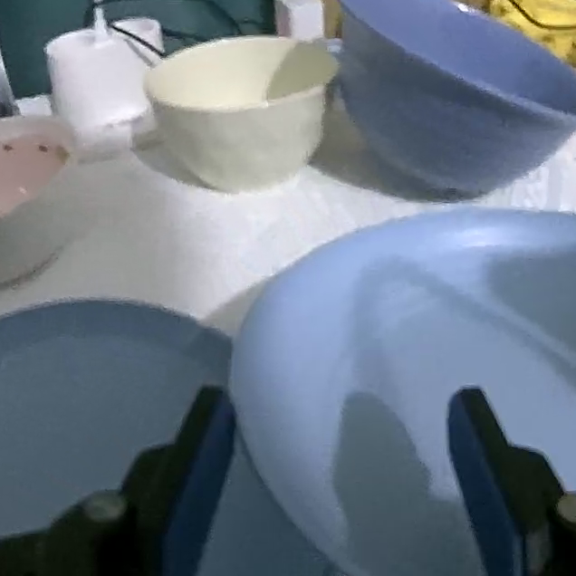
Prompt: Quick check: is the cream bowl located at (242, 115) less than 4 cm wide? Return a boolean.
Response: false

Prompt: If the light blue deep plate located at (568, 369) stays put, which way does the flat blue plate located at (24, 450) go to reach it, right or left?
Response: right

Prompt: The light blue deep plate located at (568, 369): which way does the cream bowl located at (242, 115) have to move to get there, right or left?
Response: right

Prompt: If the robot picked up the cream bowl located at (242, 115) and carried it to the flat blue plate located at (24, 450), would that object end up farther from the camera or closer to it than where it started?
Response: closer

